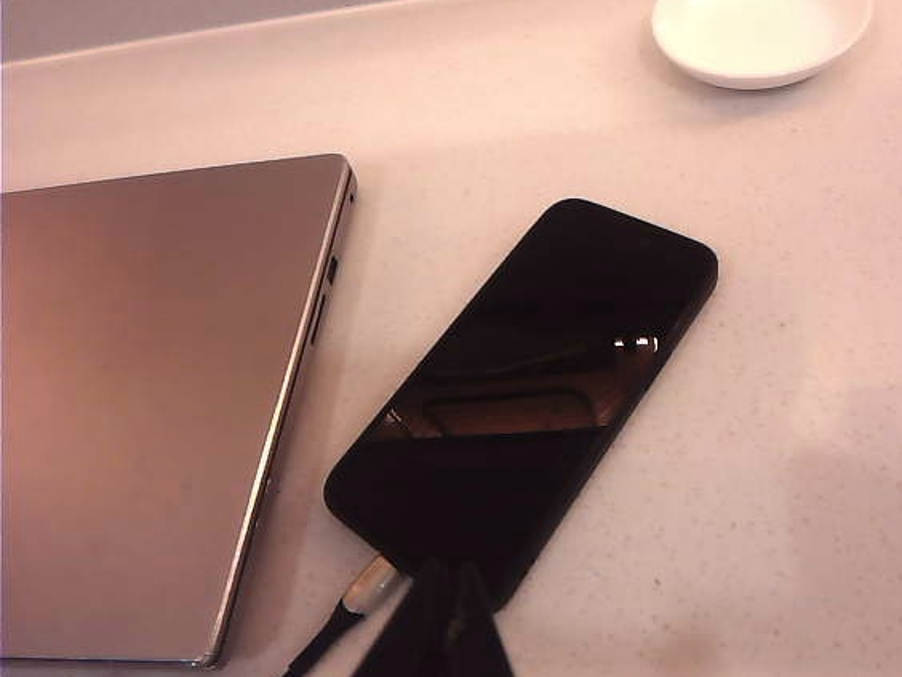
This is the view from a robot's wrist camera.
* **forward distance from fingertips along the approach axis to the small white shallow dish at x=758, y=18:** 336 mm.
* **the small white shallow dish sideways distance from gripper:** Right 123 mm.
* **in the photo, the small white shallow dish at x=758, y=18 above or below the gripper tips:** Above.
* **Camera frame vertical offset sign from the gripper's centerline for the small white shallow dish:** Up.
